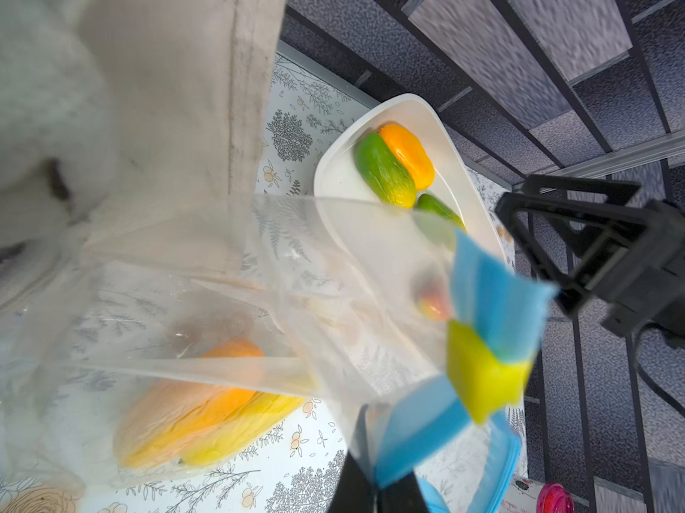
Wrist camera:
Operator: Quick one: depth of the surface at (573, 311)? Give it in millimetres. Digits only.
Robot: 157
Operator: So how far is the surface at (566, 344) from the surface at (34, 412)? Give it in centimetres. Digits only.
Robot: 85.0
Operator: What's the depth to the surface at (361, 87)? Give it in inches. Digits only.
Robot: 19.2
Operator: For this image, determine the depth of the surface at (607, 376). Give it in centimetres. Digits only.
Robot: 55.6
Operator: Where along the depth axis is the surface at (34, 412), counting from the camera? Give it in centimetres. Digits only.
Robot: 24.0
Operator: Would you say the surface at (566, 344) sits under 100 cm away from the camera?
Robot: Yes
